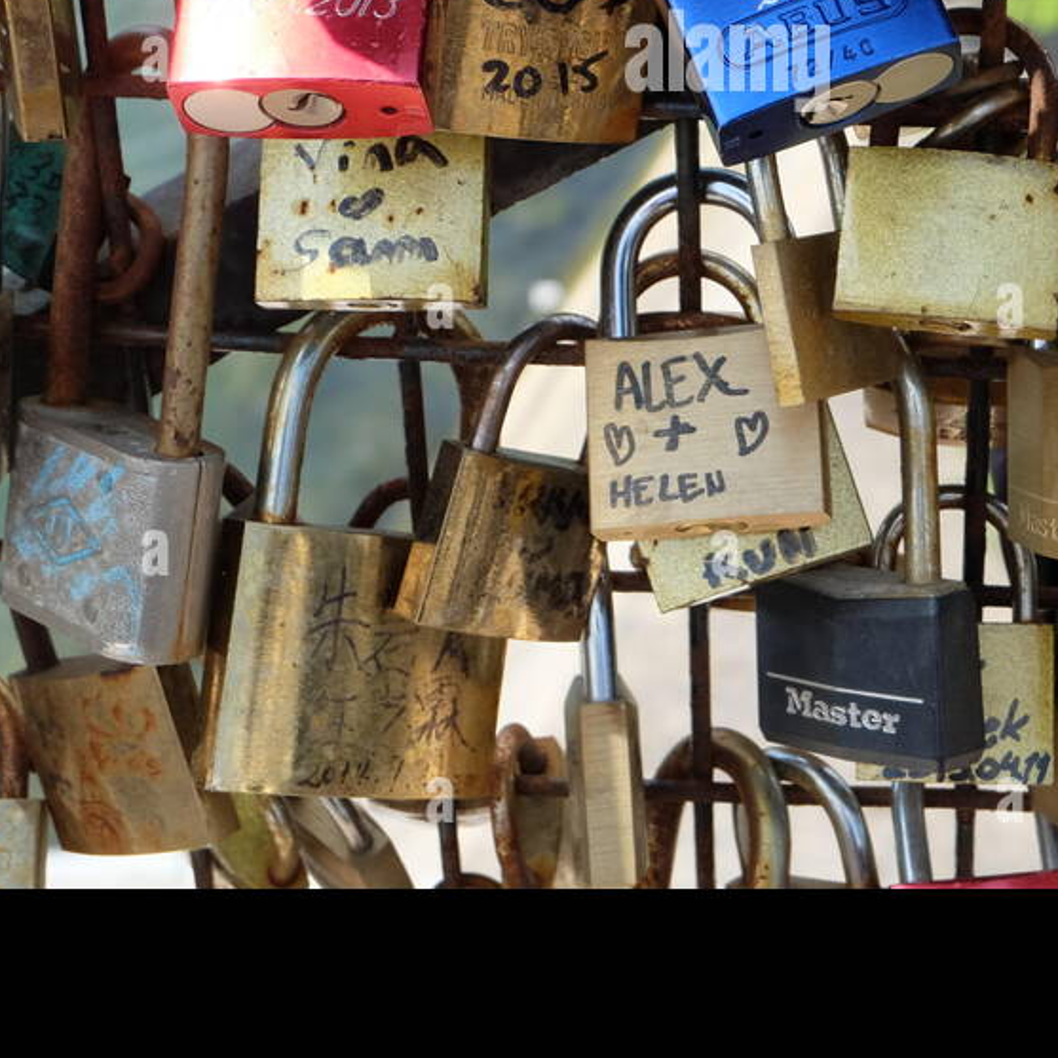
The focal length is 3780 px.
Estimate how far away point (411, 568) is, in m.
0.574
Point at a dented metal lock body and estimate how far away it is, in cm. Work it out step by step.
Position in the image: (335, 641)
Endpoints: (291, 340), (375, 794)
Apparent span = sqrt((375 - 291)^2 + (794 - 340)^2) = 462 px
True span ≈ 7.0 cm
Depth = focal length * true span / apparent span = 3780 * 7.0 / 462 = 57.3 cm
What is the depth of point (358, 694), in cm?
57.6
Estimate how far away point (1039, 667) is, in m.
0.584
